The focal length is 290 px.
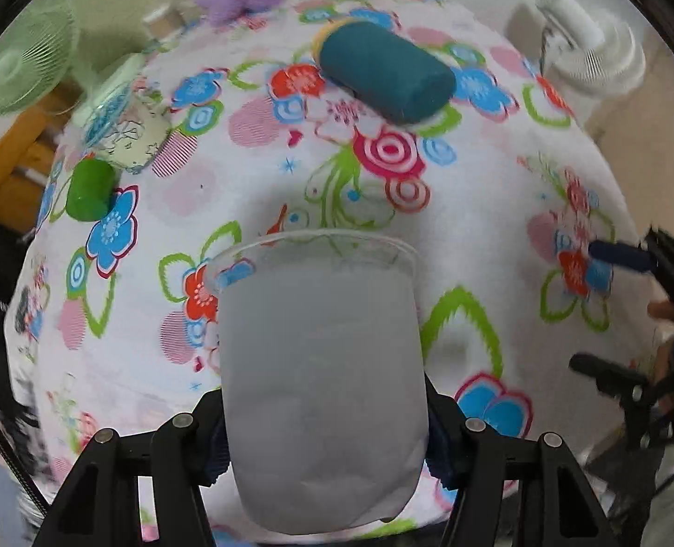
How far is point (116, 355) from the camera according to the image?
179mm

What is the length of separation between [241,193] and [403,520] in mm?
256

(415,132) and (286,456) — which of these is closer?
(286,456)

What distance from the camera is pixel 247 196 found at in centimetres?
19.5

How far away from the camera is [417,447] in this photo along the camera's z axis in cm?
7.2

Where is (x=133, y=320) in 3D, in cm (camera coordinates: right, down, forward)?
(-16.3, 3.5, 18.4)

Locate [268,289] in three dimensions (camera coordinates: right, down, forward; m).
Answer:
(-0.018, 0.004, 0.074)

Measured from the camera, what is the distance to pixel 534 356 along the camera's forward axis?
0.148 meters

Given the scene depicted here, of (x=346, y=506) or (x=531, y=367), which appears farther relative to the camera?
(x=531, y=367)

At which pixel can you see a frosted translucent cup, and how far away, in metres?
[323,376], 0.071 metres

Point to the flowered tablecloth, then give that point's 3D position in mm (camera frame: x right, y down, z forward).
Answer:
(276, 190), at (-42, -59, 193)

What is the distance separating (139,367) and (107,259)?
0.109 meters

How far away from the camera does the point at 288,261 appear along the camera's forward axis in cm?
7.4

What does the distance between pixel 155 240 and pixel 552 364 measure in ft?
1.017

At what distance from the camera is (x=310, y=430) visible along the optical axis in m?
0.067

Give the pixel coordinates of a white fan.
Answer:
(589,46)

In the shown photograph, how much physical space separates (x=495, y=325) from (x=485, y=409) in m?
0.053

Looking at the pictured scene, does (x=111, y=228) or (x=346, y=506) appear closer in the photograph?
(x=346, y=506)

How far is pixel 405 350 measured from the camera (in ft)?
0.273

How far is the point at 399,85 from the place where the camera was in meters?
0.157
